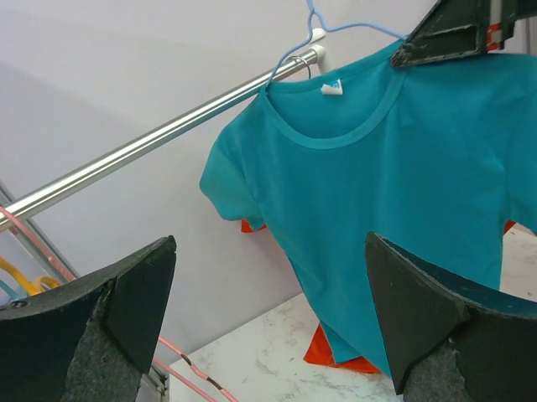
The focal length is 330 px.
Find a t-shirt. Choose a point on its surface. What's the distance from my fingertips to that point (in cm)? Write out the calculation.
Where the fingertips would meet: at (269, 243), depth ≈ 14.9 cm
T-shirt: at (420, 157), depth ≈ 35.6 cm
Forward = object depth − fingertip depth = 35.6 − 14.9 = 20.7 cm
Right of the fingertips ≈ 16.2 cm
Down from the fingertips ≈ -6.8 cm
Total distance = √(forward² + right² + down²) = √(20.7² + 16.2² + (-6.8)²) = 27.2 cm
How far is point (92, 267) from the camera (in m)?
0.70
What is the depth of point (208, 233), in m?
0.75
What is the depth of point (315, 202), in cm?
48.4
